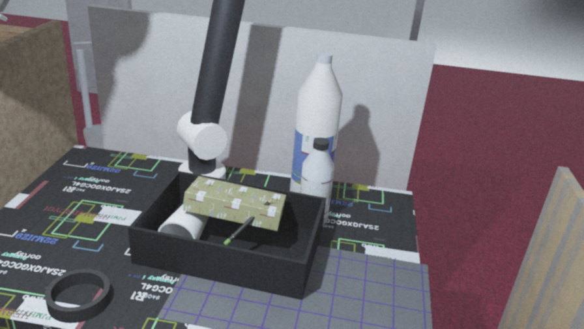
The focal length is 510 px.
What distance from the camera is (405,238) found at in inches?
39.59

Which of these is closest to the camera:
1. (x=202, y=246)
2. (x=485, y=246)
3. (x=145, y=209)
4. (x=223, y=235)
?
(x=202, y=246)

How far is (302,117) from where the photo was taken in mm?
1009

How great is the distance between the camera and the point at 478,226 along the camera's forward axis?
270.6cm

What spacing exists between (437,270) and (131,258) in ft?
5.871

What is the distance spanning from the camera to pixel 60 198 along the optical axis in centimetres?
103.8

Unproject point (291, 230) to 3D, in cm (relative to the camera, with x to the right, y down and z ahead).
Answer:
(-0.2, 12.8, 99.5)

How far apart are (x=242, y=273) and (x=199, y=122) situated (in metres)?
0.345

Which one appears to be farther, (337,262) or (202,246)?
(337,262)

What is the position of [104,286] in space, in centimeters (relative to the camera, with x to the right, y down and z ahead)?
(-29.0, 18.9, 79.7)

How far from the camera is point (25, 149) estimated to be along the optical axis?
3.412 ft

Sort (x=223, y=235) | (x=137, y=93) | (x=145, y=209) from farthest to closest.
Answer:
(x=137, y=93), (x=223, y=235), (x=145, y=209)

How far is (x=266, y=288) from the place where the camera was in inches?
33.16

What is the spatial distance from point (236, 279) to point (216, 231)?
0.151 m

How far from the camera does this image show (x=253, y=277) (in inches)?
32.96

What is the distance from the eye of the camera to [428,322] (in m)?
0.815

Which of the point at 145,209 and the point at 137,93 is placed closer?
the point at 145,209

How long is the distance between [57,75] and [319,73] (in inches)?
22.78

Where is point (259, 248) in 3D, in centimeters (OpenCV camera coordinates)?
(-6.0, 15.3, 94.0)

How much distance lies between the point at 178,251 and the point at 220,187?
144mm

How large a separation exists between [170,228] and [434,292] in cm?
161.6

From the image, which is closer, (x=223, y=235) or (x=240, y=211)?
(x=240, y=211)

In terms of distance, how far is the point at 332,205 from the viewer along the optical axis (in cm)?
108.9
